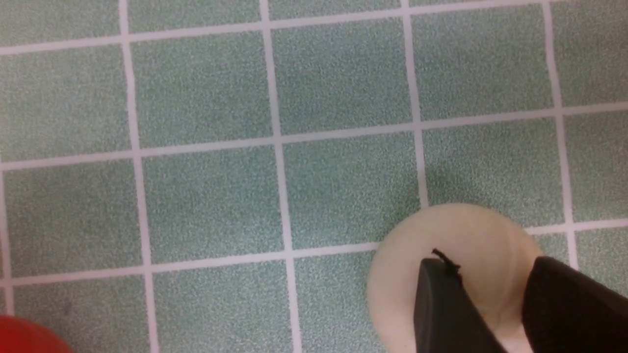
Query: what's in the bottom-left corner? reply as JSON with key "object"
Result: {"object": "red rounded object, partly out of frame"}
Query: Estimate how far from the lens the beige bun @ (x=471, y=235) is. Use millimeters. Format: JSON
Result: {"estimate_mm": 121}
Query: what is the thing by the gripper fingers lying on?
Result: It's lying on a green surface with a grid of white lines.
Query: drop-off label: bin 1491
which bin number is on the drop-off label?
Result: The drop-off label says bin 1491.
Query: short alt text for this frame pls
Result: Gripper at a pale rounded item
